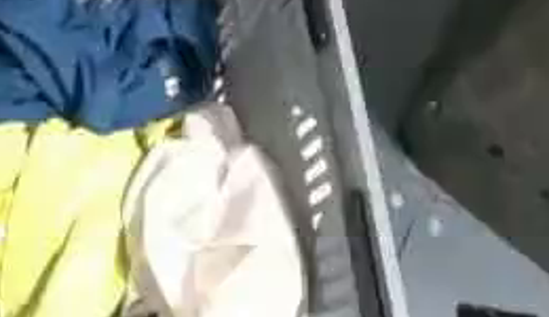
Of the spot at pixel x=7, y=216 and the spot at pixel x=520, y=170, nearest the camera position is the spot at pixel x=7, y=216.
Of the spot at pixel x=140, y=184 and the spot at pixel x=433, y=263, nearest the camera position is the spot at pixel x=140, y=184.
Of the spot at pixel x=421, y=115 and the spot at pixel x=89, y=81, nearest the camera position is the spot at pixel x=89, y=81.
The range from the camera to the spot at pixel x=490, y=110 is 59.4cm.
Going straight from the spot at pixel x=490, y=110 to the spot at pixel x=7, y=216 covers 39.6cm.
